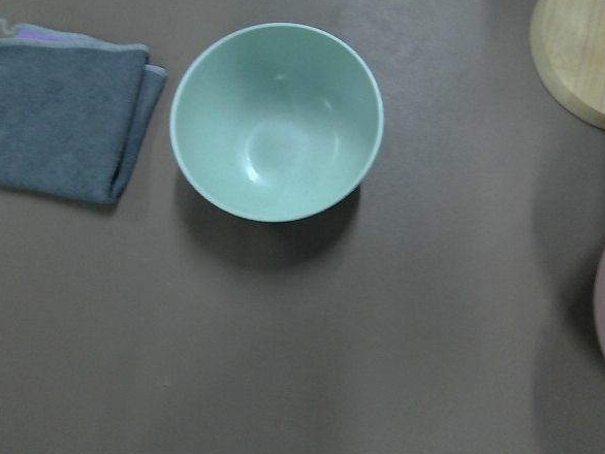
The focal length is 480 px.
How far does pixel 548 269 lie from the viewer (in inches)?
13.00

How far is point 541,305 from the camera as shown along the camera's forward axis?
1.069ft

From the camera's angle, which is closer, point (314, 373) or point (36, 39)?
point (314, 373)

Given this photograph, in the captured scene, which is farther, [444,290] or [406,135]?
[406,135]

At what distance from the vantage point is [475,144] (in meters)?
0.350

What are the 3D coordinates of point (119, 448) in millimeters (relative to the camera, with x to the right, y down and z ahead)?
(-121, 147, 321)

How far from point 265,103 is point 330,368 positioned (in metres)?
0.194

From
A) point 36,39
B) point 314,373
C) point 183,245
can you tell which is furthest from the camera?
point 36,39

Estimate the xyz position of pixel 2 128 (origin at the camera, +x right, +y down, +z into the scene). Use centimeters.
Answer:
(-22.4, -7.4, 35.8)

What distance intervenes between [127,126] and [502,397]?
0.324 metres

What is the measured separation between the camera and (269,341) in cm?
32.9

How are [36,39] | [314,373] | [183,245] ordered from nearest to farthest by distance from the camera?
[314,373] → [183,245] → [36,39]

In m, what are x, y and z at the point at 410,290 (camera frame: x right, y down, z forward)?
(0.075, 0.044, 0.332)

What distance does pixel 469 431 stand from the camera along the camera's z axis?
0.313 metres

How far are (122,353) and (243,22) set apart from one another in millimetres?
266

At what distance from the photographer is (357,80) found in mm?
311

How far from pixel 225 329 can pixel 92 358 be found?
3.68 inches

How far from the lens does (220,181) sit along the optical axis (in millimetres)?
324

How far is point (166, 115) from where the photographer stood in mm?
366

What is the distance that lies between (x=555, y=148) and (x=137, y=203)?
0.310 metres

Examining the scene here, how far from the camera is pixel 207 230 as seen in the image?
34.7 centimetres

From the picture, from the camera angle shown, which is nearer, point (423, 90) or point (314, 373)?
point (314, 373)

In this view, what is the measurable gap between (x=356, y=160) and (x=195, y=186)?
10.6cm
